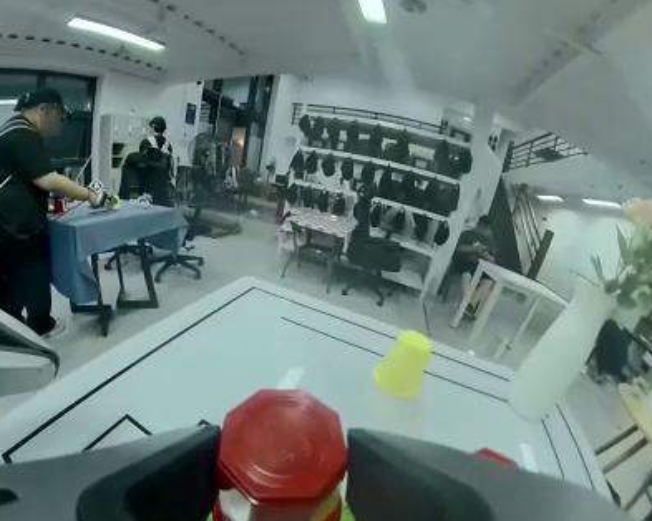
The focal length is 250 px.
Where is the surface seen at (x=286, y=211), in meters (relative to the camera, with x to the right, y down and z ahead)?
(-0.503, -0.643, 3.255)

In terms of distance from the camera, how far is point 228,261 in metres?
2.784

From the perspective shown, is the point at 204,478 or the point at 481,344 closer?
the point at 204,478

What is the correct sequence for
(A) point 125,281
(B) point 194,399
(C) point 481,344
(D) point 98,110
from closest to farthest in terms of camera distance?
(B) point 194,399 < (A) point 125,281 < (C) point 481,344 < (D) point 98,110

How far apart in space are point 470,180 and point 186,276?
129.86 inches

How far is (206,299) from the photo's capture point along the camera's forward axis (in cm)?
44.0

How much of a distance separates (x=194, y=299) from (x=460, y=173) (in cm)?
295.6

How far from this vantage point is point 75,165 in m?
2.994

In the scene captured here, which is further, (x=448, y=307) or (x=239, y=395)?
(x=448, y=307)

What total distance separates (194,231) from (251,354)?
2.102 meters

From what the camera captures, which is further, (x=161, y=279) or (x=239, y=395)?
(x=161, y=279)

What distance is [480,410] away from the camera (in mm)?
323

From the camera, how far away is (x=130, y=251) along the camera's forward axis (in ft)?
7.454

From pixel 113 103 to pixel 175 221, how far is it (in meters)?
3.925

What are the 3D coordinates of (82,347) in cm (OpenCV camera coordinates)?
(-144.1, 46.0, 100.4)

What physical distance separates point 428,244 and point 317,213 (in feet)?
4.514

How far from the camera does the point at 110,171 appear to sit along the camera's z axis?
3167mm

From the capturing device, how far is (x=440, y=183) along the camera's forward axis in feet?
8.951

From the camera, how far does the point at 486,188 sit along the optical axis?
14.914ft

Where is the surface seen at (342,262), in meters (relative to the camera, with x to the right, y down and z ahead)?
(0.192, 0.026, 2.908)

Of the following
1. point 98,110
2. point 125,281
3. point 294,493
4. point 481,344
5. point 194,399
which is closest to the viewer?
point 294,493

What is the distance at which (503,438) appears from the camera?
274mm

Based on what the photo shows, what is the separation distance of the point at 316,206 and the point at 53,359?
2.940m
